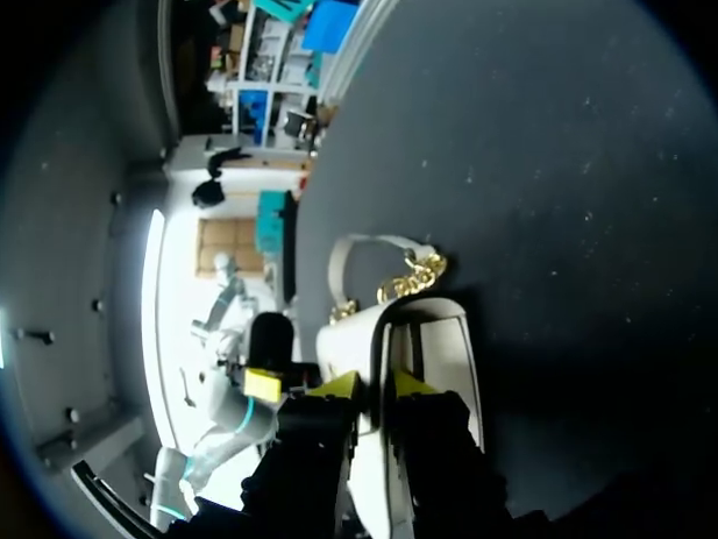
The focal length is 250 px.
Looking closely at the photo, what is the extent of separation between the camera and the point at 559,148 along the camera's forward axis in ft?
0.216

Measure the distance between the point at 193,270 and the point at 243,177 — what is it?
1.488 meters

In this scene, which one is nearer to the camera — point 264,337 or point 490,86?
point 490,86

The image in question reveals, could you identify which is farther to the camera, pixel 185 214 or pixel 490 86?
pixel 185 214

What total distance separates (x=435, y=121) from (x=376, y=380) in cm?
16.1

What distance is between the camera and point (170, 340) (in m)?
2.421

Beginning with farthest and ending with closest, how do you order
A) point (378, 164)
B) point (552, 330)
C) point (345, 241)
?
point (345, 241) > point (378, 164) > point (552, 330)

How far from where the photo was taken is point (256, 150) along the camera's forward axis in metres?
3.054

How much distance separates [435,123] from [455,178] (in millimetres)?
49

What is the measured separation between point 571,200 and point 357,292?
0.222 metres

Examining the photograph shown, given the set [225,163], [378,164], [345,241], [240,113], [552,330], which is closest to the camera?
[552,330]

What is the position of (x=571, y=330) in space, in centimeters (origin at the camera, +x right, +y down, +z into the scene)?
(7.8, 2.2, 6.4)

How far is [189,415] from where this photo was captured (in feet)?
6.375

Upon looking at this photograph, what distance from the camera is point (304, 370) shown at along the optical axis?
12.66 inches

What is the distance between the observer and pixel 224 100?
223.1 centimetres

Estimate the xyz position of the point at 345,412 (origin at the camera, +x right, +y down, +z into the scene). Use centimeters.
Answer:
(-0.5, 4.9, 7.4)

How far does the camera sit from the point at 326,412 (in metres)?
0.072

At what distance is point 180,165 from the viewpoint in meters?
2.770

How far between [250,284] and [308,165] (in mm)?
1850

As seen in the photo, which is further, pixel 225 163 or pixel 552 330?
pixel 225 163

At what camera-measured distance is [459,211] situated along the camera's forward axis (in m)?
0.126

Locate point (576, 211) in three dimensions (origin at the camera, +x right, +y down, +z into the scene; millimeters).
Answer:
(80, -23, 63)

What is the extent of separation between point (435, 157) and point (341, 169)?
0.731 ft
